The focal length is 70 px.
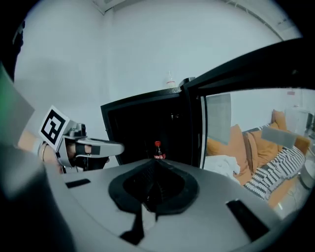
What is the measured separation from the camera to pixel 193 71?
1.602 ft

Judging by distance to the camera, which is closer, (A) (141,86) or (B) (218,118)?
(B) (218,118)

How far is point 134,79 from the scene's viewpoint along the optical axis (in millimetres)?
550

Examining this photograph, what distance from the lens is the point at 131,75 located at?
1.784 ft

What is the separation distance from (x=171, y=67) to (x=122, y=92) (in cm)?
45.0

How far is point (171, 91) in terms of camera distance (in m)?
0.239

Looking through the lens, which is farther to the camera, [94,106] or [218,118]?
[94,106]

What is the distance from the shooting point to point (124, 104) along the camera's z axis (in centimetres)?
27.5

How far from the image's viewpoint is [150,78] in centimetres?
54.2

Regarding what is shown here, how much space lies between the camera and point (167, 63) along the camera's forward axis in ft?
1.630

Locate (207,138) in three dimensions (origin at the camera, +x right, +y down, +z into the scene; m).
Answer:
(0.148, 0.043, 0.196)

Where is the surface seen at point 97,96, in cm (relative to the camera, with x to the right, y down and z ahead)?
(-54.8, -25.4, 54.9)

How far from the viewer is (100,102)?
0.583 meters

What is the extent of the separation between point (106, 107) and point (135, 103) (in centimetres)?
14.1

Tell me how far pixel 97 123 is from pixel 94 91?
0.295m

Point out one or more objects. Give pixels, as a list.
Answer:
- door (256, 61)

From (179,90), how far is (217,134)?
17.9 centimetres
